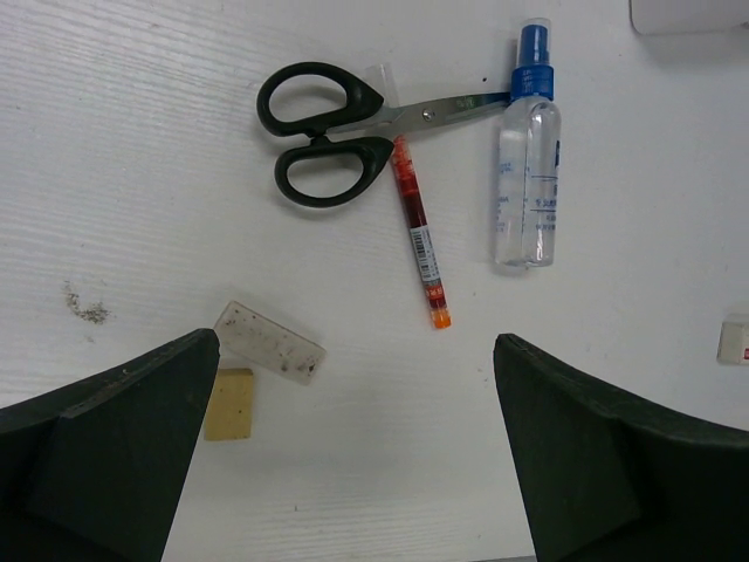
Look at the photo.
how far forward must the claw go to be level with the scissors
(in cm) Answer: 11.9 cm
